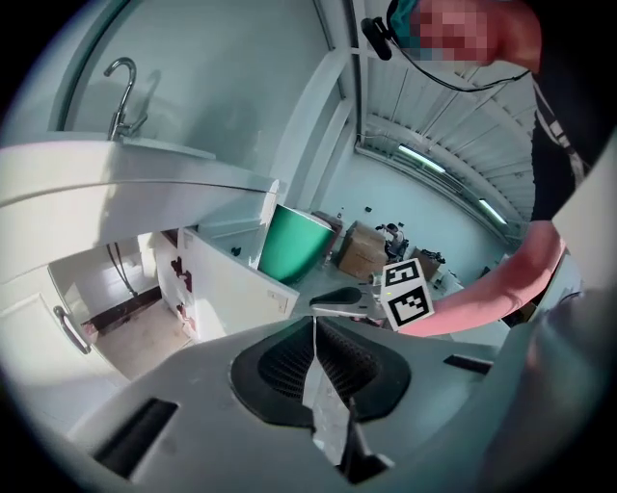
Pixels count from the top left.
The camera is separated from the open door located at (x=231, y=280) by 24 cm.
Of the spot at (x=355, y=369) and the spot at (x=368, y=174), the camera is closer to the spot at (x=355, y=369).
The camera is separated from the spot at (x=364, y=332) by 8 cm.
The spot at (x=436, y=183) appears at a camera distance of 306 cm.
